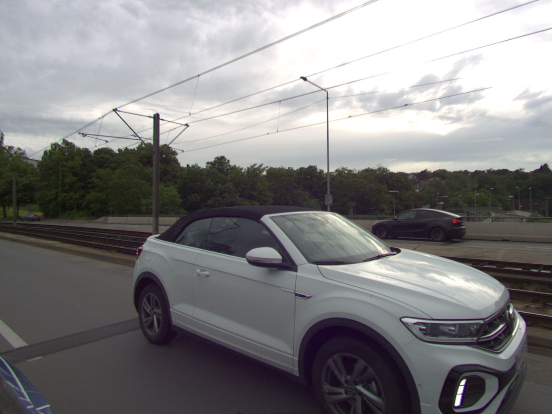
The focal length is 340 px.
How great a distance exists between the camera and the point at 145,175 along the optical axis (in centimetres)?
6543

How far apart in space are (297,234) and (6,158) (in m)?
97.6

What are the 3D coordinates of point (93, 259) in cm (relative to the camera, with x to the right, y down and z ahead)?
(-587, 165, 1133)

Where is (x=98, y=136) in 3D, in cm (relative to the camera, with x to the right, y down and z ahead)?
(-802, -312, 1593)

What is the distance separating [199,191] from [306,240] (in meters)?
56.5

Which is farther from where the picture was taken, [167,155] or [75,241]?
[167,155]

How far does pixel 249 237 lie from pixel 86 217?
69339 mm

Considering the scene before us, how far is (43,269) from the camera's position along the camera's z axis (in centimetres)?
950

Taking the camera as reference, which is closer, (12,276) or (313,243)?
(313,243)

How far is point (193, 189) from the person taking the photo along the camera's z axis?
59.9 meters

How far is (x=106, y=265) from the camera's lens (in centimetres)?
1009

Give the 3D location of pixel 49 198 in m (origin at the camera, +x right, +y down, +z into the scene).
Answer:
(-42.93, -1.46, 67.01)

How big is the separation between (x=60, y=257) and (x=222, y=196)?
181ft

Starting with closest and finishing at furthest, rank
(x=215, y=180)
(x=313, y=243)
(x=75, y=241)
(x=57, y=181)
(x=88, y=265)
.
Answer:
(x=313, y=243)
(x=88, y=265)
(x=75, y=241)
(x=215, y=180)
(x=57, y=181)

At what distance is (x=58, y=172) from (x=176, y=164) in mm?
22838

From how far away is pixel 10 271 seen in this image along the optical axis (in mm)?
9295

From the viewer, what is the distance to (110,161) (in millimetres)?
70764

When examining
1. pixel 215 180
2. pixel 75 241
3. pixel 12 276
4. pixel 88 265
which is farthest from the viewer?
pixel 215 180

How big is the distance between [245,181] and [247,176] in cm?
109

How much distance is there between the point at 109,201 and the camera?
55.7 m

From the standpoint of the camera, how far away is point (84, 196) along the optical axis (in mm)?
67986

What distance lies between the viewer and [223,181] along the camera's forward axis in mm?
61628

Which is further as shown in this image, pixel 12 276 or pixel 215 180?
pixel 215 180
